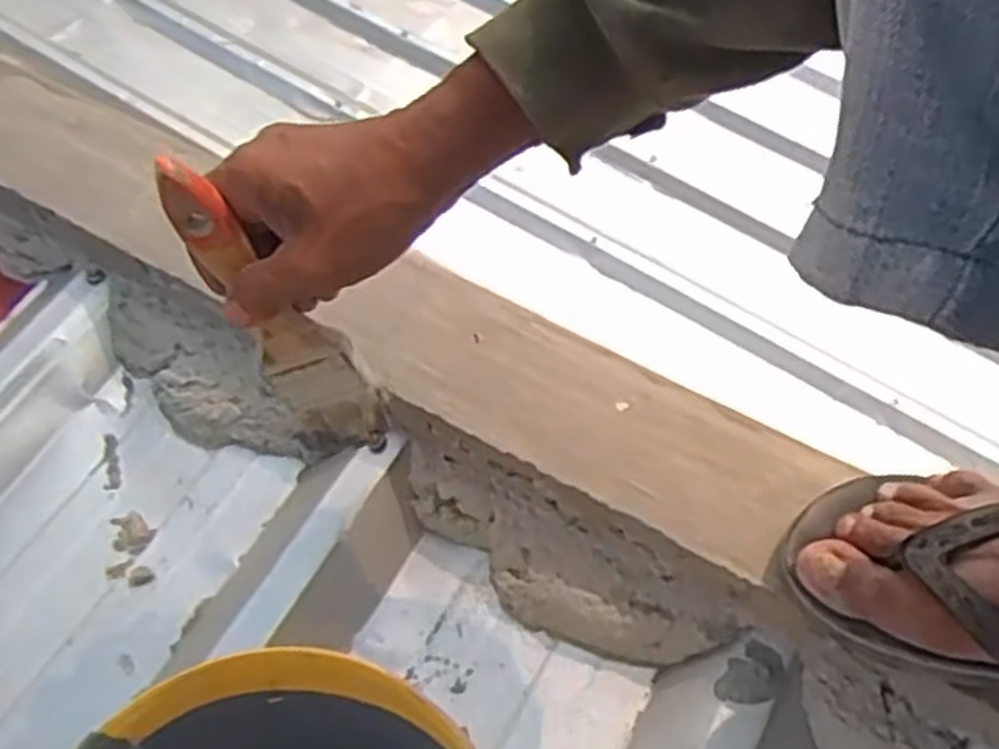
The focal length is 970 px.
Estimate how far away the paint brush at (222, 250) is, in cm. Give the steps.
Edges: (155, 169), (385, 440)
Physical size across the view ≈ 16.8 cm
Size in the image = √((385 − 155)² + (440 − 169)²) = 355 px
Depth = focal length × physical size / size in the image = 970 × 16.8 / 355 = 45.9 cm
